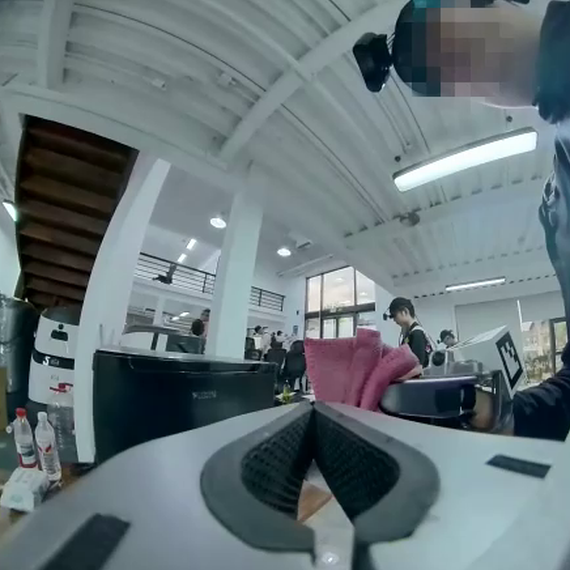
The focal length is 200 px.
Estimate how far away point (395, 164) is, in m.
1.52
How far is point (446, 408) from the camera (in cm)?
13.2
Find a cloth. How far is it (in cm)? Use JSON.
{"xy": [352, 370], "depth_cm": 15.8}
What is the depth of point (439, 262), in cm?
327.2
